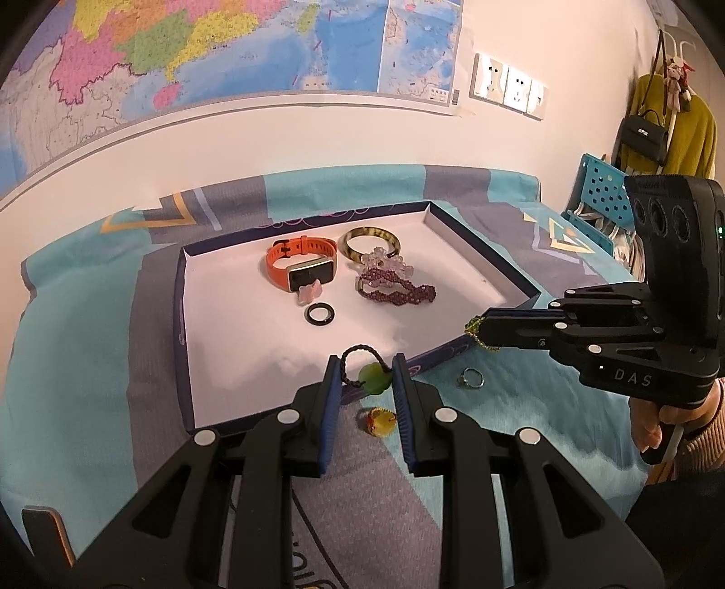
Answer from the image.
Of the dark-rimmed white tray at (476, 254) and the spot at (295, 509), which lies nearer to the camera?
spot at (295, 509)

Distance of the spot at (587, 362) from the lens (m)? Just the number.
0.094

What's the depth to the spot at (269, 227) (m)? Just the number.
0.261

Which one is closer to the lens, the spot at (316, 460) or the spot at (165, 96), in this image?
spot at (316, 460)

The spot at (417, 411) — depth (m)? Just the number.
0.082

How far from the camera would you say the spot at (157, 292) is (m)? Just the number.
0.215

